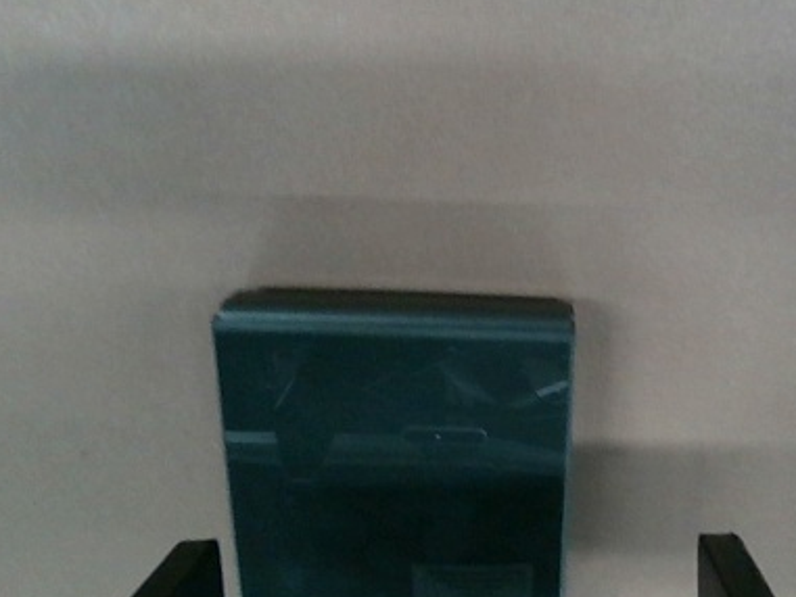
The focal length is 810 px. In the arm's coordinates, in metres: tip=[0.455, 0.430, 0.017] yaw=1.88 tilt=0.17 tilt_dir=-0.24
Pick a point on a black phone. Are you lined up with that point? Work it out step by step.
Black phone: at (395, 462)
Going straight down, the gripper lands at: (463, 545)
Gap right in the picture ≈ -0.013 m
Gap up in the picture ≈ 0.020 m
Picture right, in the arm's axes = (cos(yaw), sin(yaw)) = (cos(1.88), sin(1.88)) = (-0.304, 0.953)
Picture up, in the arm's axes = (-sin(yaw), cos(yaw)) = (-0.953, -0.304)
Move = gap right × picture right + gap up × picture up = -0.013 × (-0.304, 0.953) + 0.020 × (-0.953, -0.304) = (-0.015, -0.018) m
Target = tip + move = (0.455, 0.430) + (-0.015, -0.018) = (0.440, 0.412) m
Length of the move = √((-0.015)² + (-0.018)²) = 0.023 m
Lined up (within 0.02 m)? 0.023 ≥ 0.02, so no
